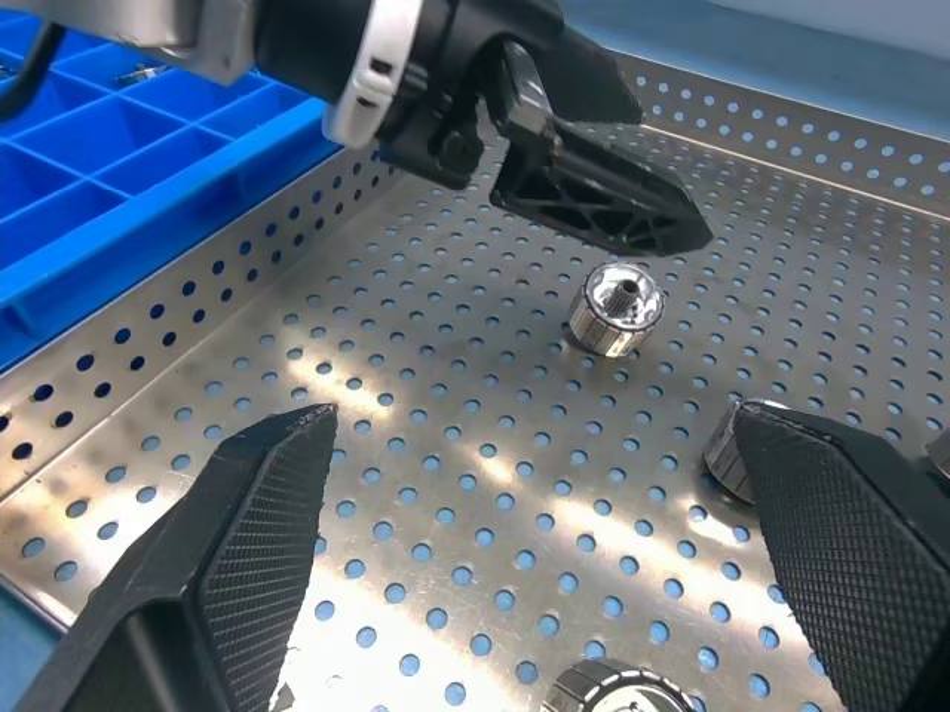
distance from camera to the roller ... 25.5 centimetres.
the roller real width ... 3.5 centimetres.
